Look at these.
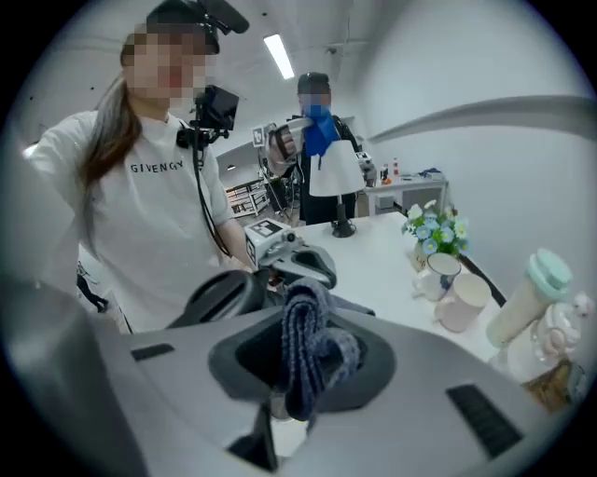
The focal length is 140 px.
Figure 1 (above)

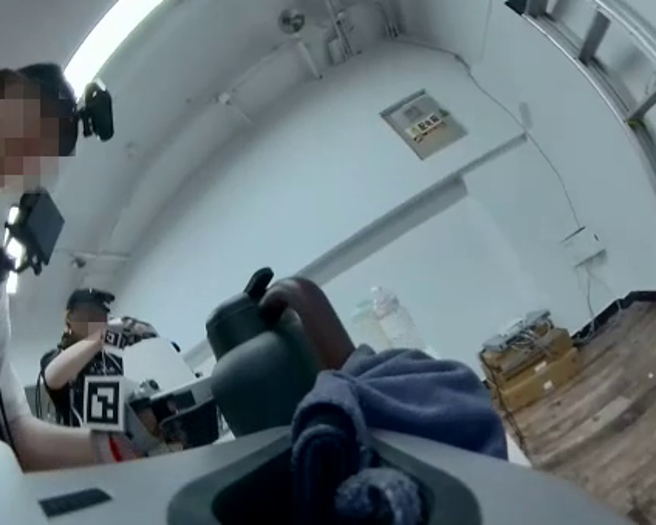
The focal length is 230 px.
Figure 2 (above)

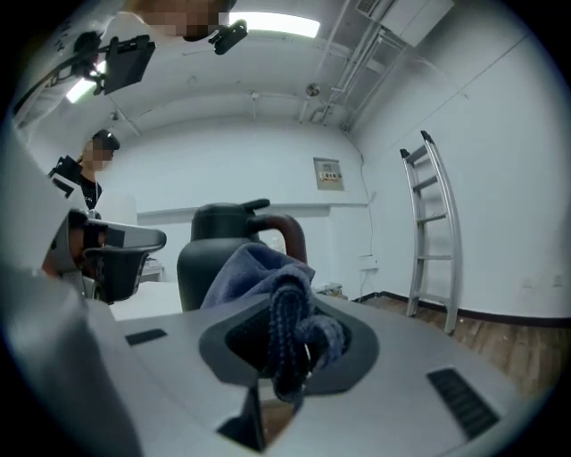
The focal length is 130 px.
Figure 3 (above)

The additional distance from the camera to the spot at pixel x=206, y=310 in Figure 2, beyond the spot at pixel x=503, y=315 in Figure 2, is 62.2 centimetres.
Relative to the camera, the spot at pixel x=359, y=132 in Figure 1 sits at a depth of 313.6 centimetres.
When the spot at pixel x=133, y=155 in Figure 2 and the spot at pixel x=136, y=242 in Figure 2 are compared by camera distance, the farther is the spot at pixel x=136, y=242 in Figure 2.
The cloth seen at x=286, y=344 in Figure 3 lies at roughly 6.7 centimetres from the camera.
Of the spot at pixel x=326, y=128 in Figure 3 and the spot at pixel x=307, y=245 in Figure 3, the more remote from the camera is the spot at pixel x=326, y=128 in Figure 3.
